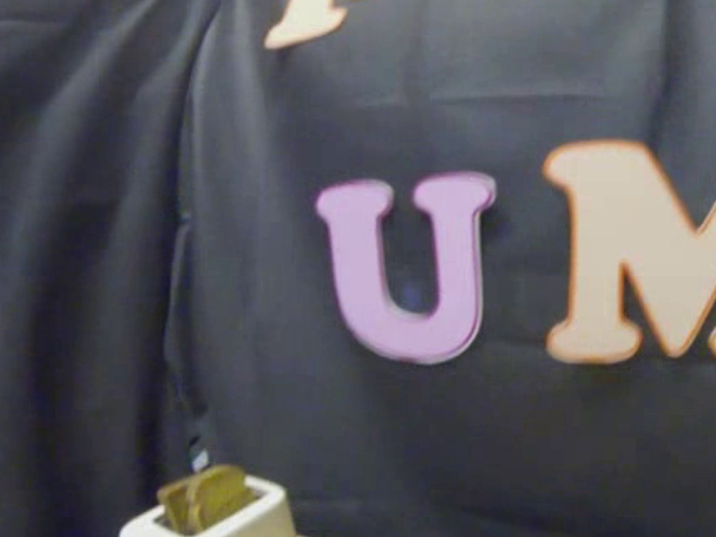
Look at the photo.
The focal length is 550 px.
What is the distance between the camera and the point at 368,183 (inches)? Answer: About 32.7 in.
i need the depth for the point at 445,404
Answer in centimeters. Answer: The camera is 75.6 cm from the point at 445,404.
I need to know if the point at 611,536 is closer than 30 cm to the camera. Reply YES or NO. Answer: NO.
